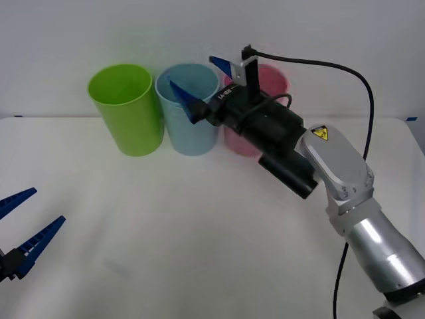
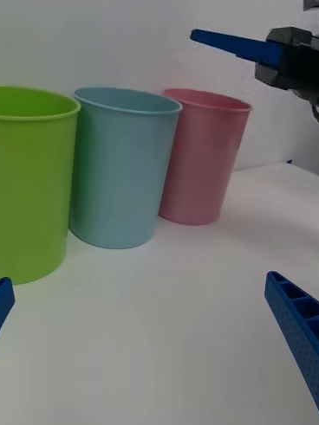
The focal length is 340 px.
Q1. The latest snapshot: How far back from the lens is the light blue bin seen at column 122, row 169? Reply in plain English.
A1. Maybe 0.455 m.

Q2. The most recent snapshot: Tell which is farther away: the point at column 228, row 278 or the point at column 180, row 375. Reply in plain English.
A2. The point at column 228, row 278 lies farther out.

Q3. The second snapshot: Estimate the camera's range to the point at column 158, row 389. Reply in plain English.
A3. 0.334 m or so.

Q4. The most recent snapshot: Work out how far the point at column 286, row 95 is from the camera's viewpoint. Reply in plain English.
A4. It's roughly 0.930 m from the lens.

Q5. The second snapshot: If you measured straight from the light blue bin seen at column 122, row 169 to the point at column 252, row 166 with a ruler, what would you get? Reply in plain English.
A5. It's about 0.609 m.

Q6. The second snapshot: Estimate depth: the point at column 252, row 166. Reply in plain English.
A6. About 0.973 m from the camera.

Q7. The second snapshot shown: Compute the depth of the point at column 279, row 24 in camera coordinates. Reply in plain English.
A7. I'd say 0.764 m.

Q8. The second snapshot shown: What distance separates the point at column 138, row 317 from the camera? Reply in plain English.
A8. Roughly 0.409 m.

